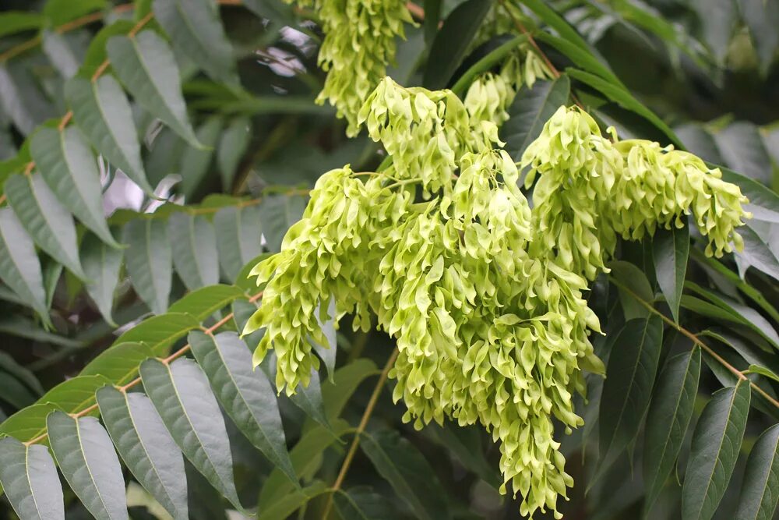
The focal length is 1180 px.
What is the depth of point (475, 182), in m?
0.698
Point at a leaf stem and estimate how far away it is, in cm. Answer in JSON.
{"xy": [139, 380], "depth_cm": 81.8}
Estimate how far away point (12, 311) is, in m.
1.064
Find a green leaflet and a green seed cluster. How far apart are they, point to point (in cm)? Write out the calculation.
Green leaflet: at (668, 420), depth ≈ 78.2 cm
Green seed cluster: at (619, 192), depth ≈ 74.8 cm
Gap across the image ≈ 15.4 cm
Depth gap = 78.2 - 74.8 = 3.4 cm
Distance = sqrt(gap across the image^2 + depth gap^2) = sqrt(15.4^2 + 3.4^2) = 15.8 cm
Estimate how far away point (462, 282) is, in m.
0.687
